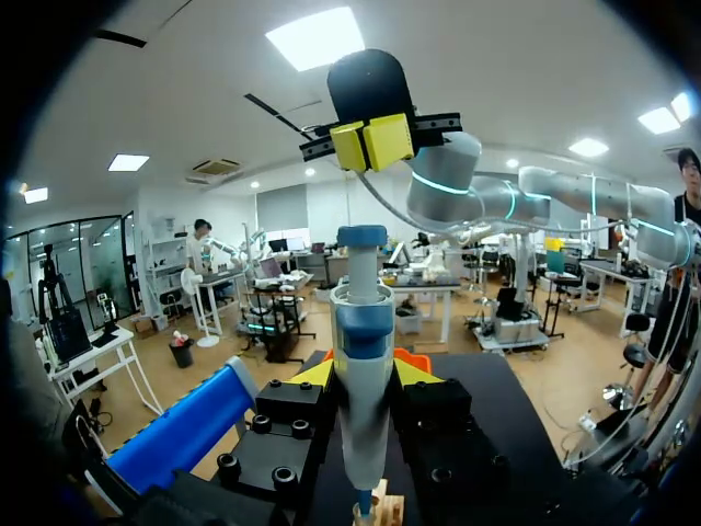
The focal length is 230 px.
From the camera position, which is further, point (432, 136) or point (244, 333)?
point (244, 333)

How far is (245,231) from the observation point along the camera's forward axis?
282.5 cm

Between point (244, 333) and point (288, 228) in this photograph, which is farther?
point (288, 228)

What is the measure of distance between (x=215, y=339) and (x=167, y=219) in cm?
264.0

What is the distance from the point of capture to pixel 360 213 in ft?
17.298

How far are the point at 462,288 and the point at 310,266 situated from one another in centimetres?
352.5

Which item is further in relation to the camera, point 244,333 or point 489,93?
point 244,333

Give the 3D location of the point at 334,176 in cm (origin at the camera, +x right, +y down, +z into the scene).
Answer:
(-63.9, -227.8, 510.1)

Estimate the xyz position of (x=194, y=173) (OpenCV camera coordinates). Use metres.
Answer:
(-2.992, -1.797, 3.072)

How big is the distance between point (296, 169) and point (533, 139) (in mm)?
4282

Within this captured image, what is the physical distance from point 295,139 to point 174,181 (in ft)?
8.443

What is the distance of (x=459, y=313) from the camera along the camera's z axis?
3.031 meters

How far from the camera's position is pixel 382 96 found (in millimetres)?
158

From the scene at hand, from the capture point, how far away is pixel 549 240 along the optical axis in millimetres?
3644

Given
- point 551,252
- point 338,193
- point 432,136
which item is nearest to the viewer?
point 432,136

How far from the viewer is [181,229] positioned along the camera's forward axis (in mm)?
3589

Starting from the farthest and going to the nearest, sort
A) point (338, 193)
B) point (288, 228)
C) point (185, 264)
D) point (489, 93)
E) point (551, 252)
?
1. point (288, 228)
2. point (338, 193)
3. point (185, 264)
4. point (551, 252)
5. point (489, 93)

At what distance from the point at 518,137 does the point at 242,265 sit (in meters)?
4.350

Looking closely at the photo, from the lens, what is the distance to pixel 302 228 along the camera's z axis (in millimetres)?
5668

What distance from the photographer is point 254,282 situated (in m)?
1.915

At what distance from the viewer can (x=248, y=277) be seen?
2.701 m

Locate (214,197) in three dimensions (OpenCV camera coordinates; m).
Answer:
(-3.454, -1.786, 4.435)

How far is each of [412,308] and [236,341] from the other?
219.8 cm
